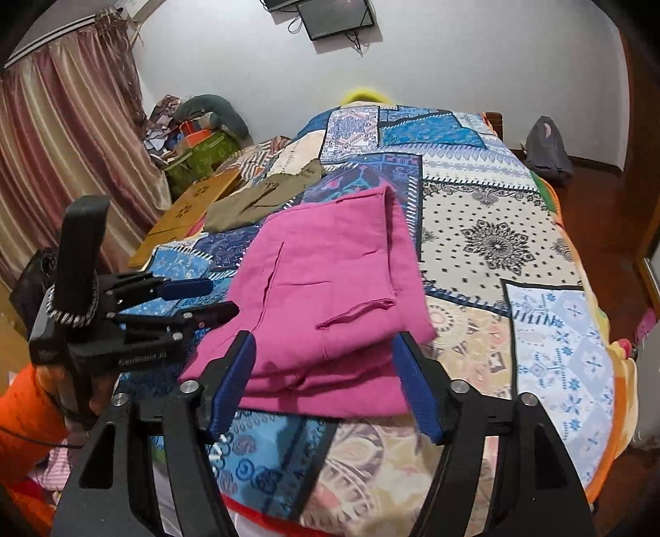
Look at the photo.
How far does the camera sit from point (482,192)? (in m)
I'd estimate 0.344 m.

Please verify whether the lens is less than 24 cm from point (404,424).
yes

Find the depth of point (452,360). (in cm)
16.6 cm or so.

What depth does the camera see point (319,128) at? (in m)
It's 0.740 m away.

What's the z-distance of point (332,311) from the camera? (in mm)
158 mm, roughly.

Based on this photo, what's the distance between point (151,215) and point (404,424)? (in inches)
77.9 in

